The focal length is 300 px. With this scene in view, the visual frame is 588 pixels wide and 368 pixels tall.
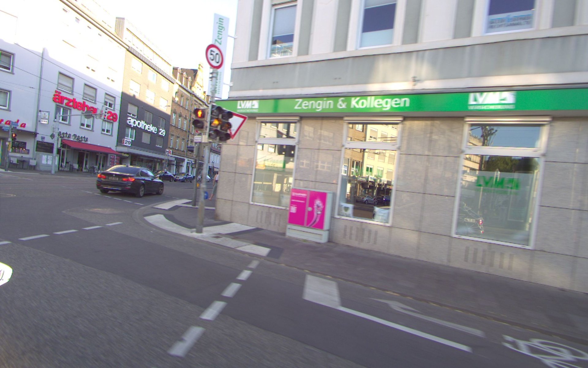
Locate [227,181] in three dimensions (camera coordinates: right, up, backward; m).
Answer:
(-2.21, 0.34, -9.84)

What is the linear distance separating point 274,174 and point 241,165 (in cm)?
121

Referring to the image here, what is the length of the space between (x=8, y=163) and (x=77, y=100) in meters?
12.3

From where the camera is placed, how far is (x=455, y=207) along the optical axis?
6.79 metres

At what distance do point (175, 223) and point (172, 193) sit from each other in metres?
12.5

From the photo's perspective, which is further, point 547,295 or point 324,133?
point 324,133

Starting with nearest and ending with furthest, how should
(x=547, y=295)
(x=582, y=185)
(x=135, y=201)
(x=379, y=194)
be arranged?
(x=547, y=295), (x=582, y=185), (x=135, y=201), (x=379, y=194)

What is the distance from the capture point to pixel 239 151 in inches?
377

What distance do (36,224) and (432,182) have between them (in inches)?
347

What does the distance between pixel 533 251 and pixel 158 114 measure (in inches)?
2034

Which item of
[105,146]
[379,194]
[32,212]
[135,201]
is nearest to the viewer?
[32,212]

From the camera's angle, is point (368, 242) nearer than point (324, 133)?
Yes

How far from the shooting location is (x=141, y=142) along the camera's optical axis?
146 feet

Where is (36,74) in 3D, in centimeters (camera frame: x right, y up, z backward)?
(-2350, 1031, -2741)

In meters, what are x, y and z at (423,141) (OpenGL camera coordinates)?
(3.01, 1.15, -7.14)

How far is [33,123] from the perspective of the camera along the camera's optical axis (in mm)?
27670

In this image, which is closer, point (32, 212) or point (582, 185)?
point (582, 185)

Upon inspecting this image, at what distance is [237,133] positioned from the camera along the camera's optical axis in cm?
830

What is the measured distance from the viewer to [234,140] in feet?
27.1

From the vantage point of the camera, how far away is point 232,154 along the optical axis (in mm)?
9713

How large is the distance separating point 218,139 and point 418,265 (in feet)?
17.9

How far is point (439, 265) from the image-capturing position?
690 cm

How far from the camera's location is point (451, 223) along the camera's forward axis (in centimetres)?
682
